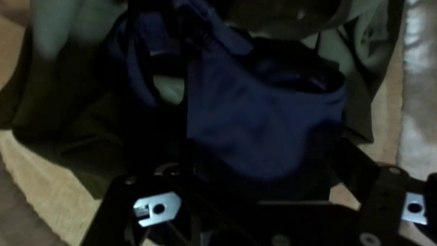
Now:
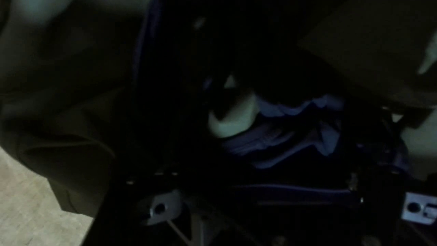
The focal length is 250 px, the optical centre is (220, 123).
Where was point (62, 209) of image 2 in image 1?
[94, 198]
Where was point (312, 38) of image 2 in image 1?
[231, 19]
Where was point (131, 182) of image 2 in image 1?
on the gripper
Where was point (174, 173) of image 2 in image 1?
on the gripper
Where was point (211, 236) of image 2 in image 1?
on the gripper
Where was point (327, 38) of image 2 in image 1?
[240, 16]
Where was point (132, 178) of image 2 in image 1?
on the gripper
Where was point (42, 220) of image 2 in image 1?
[84, 211]
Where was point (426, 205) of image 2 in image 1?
on the gripper
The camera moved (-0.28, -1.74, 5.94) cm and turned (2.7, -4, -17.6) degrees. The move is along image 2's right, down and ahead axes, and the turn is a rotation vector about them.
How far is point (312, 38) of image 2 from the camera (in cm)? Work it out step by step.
Match in image 1: (231, 19)
Lens distortion: small
With the camera's turn undone = (231, 19) rotated by (-2.7, 4, 17.6) degrees = (277, 42)
Disparity in x = 277 − 312 = -35 px
Pixels from centre = 277 − 220 = 57 px
Depth = (focal length × move right − pixels from centre × move ahead) ÷ disparity = (250 × (-0.28) − 57 × 5.94) ÷ (-35) = (-70 − 338.58) ÷ (-35) = -408.58 ÷ (-35) = 11.7 cm
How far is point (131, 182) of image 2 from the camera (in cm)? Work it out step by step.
Match in image 1: it moves with the camera, so can't triangulate
Estimated depth ≈ 10.6 cm
